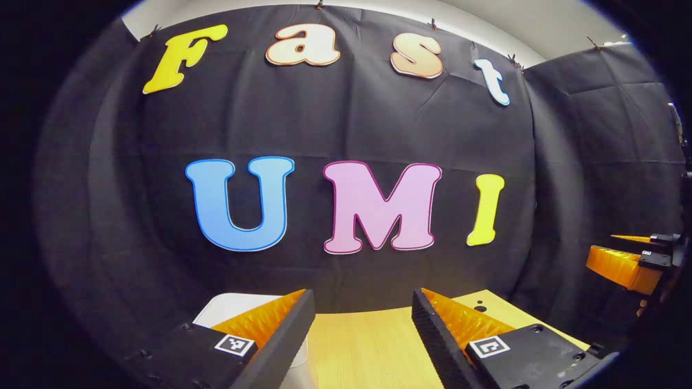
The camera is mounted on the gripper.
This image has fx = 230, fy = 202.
the white garbage bin at (218, 309) z distance from camera = 37 cm
the spot at pixel (317, 280) z distance from camera = 68 cm
the spot at pixel (263, 136) z distance from camera = 59 cm
the spot at pixel (391, 180) z distance from camera = 65 cm
the spot at pixel (239, 102) z distance from camera = 56 cm
